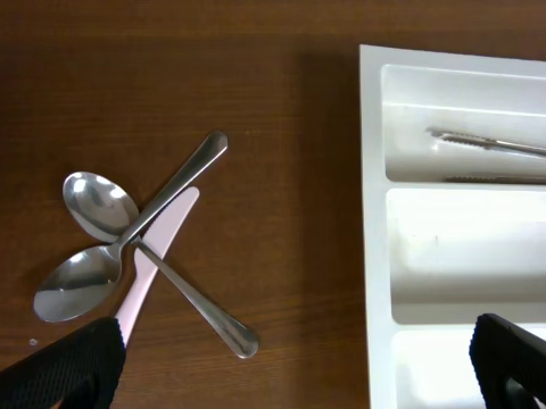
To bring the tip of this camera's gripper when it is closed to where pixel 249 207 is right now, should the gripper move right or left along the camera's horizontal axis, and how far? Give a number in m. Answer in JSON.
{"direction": "left", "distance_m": 0.025}

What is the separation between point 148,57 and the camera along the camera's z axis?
13.29 inches

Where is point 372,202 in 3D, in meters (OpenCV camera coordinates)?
(0.072, -0.001, 0.261)

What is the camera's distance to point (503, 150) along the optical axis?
1.076 ft

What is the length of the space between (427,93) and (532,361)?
0.290m

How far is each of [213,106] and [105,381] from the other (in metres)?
0.271

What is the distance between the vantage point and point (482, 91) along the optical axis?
308 millimetres

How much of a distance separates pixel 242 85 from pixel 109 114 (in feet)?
0.380

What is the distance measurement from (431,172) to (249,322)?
0.668 ft

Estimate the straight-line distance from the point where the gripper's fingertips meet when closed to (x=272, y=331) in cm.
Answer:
20.4

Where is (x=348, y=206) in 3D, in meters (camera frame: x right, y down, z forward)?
(0.065, 0.001, 0.313)

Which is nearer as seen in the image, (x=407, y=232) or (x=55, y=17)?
(x=407, y=232)

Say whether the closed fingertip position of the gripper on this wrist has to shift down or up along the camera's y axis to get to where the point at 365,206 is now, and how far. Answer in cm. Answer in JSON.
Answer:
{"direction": "up", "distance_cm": 3.3}

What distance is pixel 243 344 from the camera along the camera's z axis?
11.22 inches

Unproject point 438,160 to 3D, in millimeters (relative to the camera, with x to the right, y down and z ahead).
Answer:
(151, -40, 325)

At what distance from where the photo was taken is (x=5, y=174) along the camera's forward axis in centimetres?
30.9

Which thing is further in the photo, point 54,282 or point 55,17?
point 55,17

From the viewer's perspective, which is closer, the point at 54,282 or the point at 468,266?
the point at 54,282

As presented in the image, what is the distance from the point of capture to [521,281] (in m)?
0.303

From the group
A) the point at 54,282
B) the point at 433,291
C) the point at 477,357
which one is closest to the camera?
the point at 477,357

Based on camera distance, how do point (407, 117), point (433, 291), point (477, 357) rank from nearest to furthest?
point (477, 357) < point (433, 291) < point (407, 117)

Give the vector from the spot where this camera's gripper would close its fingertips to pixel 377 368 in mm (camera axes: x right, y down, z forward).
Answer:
(63, 76, 146)

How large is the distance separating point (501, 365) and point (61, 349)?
9.4cm

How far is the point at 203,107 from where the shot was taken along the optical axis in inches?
12.92

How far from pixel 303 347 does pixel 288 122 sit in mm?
189

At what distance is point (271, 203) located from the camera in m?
0.311

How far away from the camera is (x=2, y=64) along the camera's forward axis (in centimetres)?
33.1
